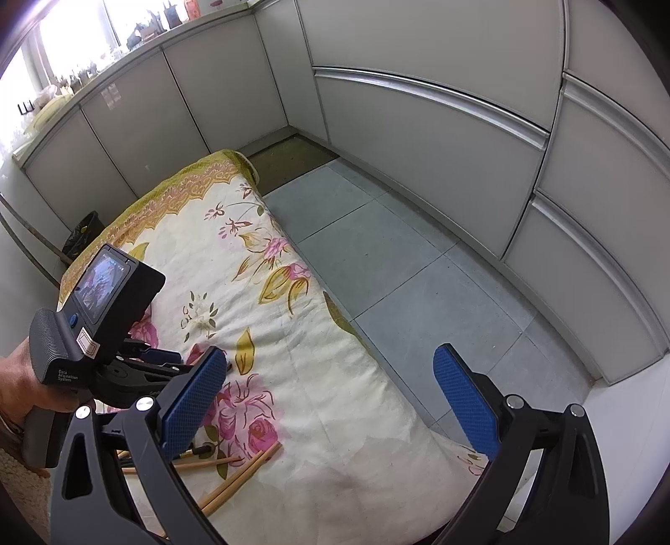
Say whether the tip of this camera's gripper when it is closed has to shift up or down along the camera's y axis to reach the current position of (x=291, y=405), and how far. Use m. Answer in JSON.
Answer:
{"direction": "down", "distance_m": 0.080}

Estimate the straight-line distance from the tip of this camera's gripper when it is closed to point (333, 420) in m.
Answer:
0.111

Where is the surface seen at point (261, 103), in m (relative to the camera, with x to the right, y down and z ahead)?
(-0.321, -0.805, 0.969)

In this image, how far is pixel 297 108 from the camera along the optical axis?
0.942m

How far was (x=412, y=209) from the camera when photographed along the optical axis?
76.3 cm

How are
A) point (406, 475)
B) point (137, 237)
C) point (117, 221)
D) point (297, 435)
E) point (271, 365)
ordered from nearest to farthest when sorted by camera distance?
1. point (406, 475)
2. point (297, 435)
3. point (271, 365)
4. point (137, 237)
5. point (117, 221)

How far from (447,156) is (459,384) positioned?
1.748ft

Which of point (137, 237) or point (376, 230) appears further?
point (376, 230)

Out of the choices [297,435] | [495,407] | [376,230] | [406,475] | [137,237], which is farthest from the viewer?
[376,230]

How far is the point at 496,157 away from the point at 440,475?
0.486 metres

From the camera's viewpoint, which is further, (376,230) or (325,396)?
(376,230)

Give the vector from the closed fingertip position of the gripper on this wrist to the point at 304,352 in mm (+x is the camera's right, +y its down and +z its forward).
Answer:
(-26, 36, 112)

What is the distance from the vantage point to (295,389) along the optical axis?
0.222 meters

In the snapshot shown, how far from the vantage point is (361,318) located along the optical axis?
0.598 metres

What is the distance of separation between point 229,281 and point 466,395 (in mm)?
297

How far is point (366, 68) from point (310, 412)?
70.1 centimetres

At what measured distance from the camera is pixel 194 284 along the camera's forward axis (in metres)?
0.326

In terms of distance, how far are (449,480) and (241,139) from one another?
4.379ft

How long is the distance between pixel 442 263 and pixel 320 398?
0.543 m

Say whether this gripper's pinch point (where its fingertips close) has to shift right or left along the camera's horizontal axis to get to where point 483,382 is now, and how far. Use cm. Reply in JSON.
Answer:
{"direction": "right", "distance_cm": 5.5}

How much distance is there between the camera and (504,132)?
31.4 cm

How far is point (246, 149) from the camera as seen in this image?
43.76 inches

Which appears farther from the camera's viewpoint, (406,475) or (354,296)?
(354,296)

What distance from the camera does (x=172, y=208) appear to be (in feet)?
1.495

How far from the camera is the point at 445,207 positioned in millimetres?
591

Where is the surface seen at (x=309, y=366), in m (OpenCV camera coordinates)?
(-0.019, 0.084, 0.232)

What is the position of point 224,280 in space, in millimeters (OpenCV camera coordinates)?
(-137, 4, 316)
